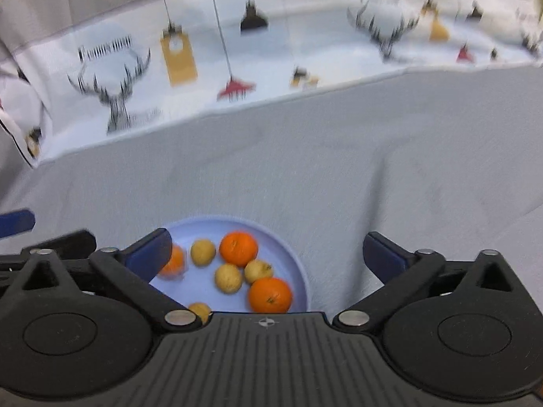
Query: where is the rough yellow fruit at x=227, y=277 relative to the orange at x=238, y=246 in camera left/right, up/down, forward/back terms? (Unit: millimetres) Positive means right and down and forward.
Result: (-9, +25, -19)
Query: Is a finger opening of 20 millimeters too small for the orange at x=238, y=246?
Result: Yes
